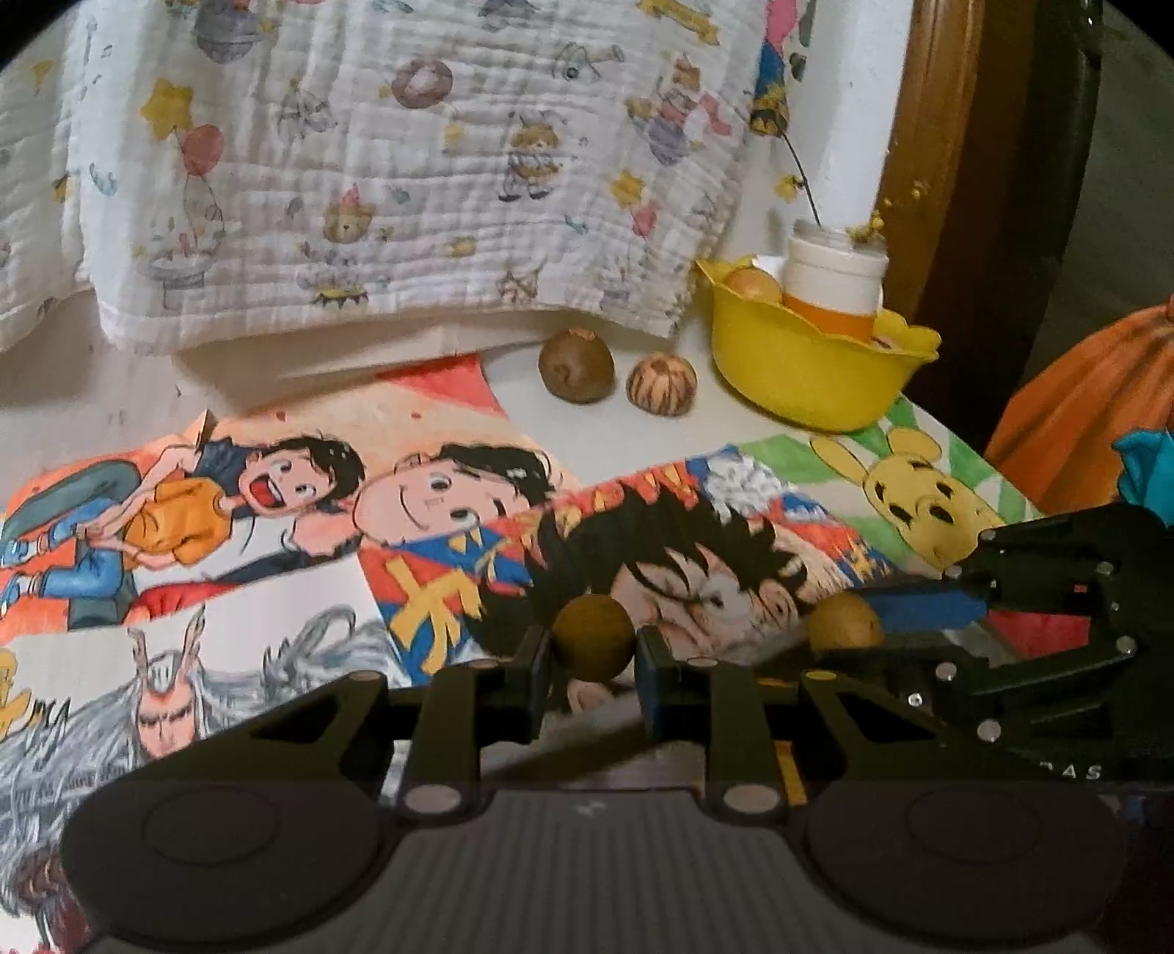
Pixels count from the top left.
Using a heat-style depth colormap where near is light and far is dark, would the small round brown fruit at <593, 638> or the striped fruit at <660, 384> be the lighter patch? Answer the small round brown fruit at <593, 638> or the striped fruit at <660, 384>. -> the small round brown fruit
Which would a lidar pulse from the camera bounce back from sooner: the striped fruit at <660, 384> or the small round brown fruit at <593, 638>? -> the small round brown fruit
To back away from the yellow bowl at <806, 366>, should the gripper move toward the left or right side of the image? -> left
